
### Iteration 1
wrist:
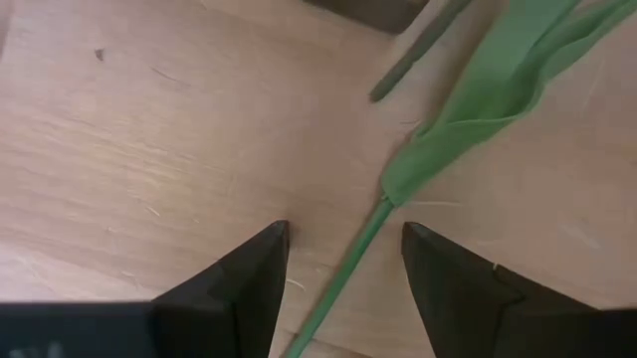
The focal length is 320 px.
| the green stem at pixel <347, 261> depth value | 10.9 centimeters. |
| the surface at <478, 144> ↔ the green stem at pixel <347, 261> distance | 5.7 centimeters. |
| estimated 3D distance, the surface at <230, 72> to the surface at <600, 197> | 12.7 centimeters. |
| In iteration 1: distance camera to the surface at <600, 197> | 10.5 centimeters. |

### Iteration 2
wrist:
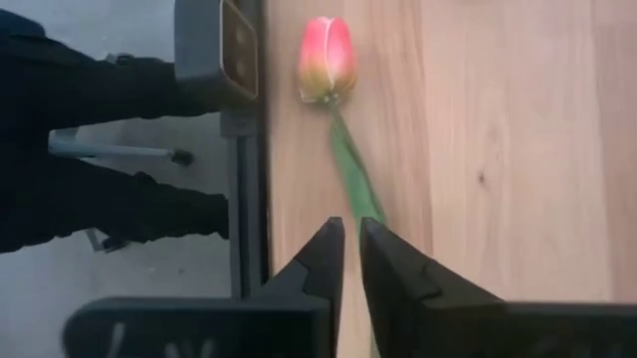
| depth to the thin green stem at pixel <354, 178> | 19.0 centimeters. |

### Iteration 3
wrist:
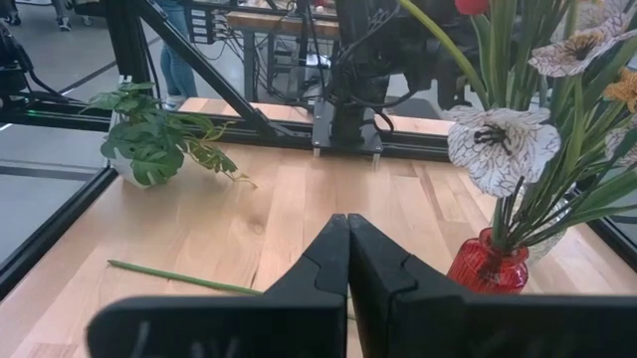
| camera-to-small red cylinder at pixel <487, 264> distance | 24.7 centimeters. |
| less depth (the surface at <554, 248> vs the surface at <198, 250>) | The surface at <198, 250>. |
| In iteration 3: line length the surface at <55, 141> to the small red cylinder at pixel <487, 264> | 244.8 centimeters. |
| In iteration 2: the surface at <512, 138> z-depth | 18.7 centimeters. |
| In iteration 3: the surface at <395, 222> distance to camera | 44.8 centimeters. |
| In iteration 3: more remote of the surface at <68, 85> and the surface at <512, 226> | The surface at <68, 85>. |
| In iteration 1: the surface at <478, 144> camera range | 10.3 centimeters. |
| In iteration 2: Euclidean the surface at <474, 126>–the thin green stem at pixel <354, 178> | 7.7 centimeters. |
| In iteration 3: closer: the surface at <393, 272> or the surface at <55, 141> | The surface at <393, 272>. |
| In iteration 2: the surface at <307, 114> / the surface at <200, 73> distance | 7.1 centimeters. |
